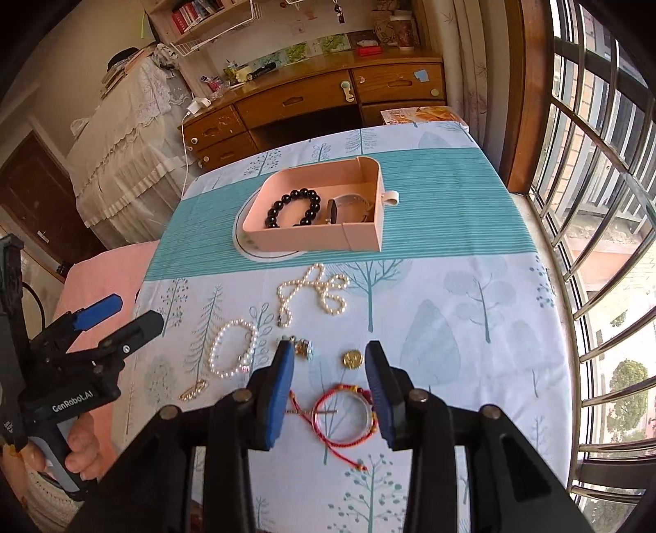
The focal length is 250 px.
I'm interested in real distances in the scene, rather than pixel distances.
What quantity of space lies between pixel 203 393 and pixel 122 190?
1.585 metres

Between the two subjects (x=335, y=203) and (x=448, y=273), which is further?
(x=335, y=203)

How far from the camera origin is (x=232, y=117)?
2.796ft

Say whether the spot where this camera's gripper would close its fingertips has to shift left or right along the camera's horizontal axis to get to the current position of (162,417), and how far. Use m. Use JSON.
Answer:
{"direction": "left", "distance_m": 0.054}

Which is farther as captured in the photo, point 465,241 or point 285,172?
point 285,172

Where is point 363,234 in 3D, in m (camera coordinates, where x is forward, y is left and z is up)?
(0.266, -0.037, 0.052)

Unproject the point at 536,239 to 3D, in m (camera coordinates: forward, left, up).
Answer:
(0.586, -0.660, 0.137)

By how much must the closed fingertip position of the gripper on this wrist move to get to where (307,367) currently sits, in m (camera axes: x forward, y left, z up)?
(0.116, 0.023, -0.050)

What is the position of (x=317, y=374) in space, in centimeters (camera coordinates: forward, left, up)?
(23.9, 1.1, -9.1)

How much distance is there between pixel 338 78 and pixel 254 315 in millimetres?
877

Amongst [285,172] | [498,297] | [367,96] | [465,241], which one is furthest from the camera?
[367,96]

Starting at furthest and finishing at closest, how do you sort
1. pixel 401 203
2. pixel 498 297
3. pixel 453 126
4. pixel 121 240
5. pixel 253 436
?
pixel 121 240 > pixel 453 126 > pixel 401 203 > pixel 498 297 > pixel 253 436

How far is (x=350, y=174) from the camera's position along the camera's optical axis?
34.5 centimetres

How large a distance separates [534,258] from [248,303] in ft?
1.183

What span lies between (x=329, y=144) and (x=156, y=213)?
1397 mm

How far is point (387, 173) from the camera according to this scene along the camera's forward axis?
14.02 inches

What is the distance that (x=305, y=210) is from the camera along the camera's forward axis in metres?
0.358

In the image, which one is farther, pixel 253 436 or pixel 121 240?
pixel 121 240

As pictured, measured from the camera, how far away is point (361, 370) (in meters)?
0.229

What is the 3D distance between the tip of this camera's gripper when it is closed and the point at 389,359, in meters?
0.118

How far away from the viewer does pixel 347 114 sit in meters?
0.846

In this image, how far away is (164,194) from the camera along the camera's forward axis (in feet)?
3.782

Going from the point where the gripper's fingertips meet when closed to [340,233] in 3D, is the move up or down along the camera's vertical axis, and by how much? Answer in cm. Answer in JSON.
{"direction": "up", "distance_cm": 9.1}

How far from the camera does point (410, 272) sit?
265 millimetres

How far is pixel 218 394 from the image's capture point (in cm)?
25.5

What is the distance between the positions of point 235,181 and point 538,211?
2.995 ft

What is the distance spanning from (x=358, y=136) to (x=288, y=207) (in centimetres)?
22.1
